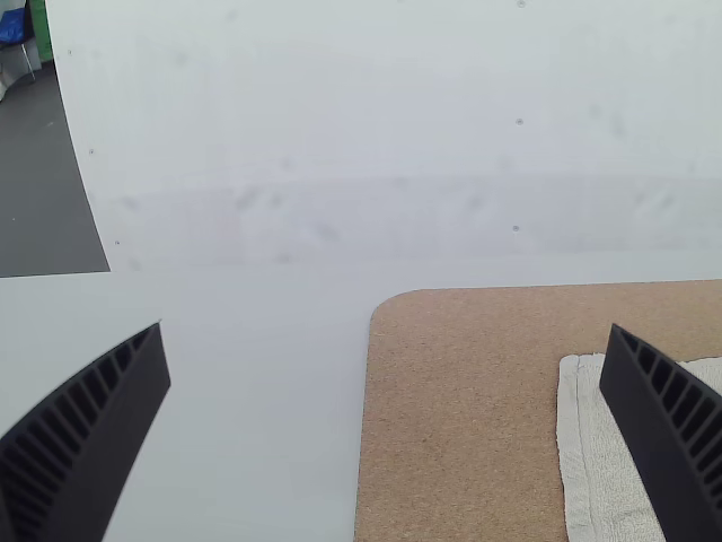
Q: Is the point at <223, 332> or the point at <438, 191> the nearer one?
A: The point at <223, 332>
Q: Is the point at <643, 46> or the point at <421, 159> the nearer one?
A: The point at <643, 46>
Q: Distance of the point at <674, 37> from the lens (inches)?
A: Roughly 24.2 in
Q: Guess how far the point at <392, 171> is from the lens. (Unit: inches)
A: Roughly 29.3 in
